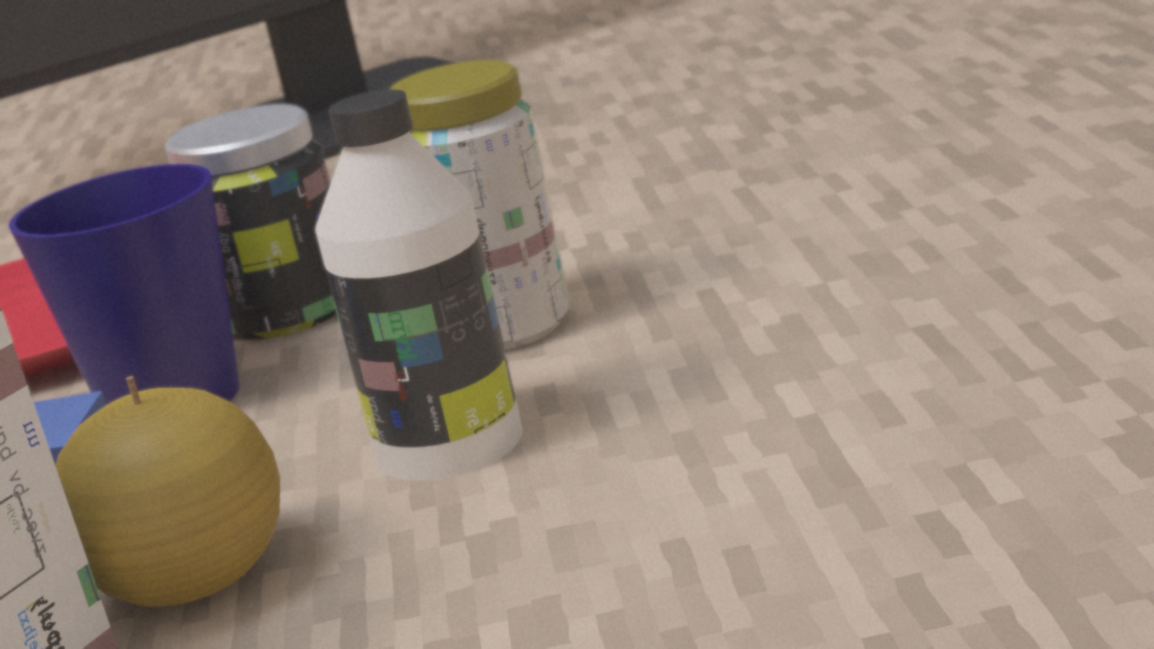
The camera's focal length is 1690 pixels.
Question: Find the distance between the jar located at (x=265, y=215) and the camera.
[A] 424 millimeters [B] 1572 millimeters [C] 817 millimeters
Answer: [C]

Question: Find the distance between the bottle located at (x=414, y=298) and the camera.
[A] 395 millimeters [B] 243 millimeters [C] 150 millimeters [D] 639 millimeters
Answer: [D]

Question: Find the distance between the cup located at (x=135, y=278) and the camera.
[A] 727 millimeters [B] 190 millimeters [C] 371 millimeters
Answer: [A]

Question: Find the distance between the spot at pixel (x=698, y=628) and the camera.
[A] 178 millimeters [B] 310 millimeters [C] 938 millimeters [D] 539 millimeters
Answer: [D]

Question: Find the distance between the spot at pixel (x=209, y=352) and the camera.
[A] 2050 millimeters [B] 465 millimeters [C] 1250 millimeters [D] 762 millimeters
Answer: [D]

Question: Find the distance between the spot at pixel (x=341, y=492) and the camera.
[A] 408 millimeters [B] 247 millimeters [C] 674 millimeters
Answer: [C]

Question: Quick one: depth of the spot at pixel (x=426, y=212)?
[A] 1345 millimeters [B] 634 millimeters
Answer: [B]

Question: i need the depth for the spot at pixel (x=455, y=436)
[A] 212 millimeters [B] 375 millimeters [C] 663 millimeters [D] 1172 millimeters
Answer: [C]

